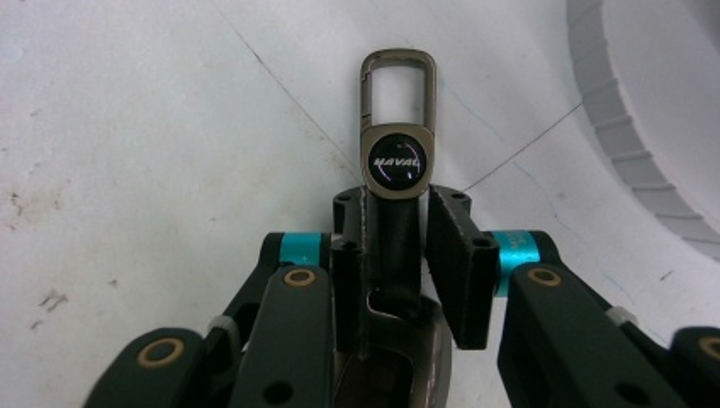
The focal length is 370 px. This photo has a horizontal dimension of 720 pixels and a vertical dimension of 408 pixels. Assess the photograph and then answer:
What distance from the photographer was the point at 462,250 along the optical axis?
7.1 cm

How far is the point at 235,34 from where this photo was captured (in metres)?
0.11

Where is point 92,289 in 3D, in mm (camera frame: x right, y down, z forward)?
(-84, 27, 116)

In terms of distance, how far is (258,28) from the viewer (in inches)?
4.35

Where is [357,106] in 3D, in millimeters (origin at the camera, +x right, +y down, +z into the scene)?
(-1, -29, 109)

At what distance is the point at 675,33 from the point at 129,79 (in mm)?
150

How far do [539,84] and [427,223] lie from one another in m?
0.05

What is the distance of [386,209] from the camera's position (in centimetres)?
8.6

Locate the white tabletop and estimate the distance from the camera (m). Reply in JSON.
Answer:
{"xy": [128, 128], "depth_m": 0.114}

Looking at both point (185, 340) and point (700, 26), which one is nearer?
point (185, 340)

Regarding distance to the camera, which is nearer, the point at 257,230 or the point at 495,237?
the point at 495,237

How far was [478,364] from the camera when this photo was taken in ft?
0.36

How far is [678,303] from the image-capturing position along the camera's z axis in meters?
0.10

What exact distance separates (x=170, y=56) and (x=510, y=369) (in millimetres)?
122

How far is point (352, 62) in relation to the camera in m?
0.11

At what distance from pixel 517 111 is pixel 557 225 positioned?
3.5 cm

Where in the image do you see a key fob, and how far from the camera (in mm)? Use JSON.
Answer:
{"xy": [394, 160], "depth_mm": 86}

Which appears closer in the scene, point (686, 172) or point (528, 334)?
point (528, 334)

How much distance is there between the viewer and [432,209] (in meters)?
0.09
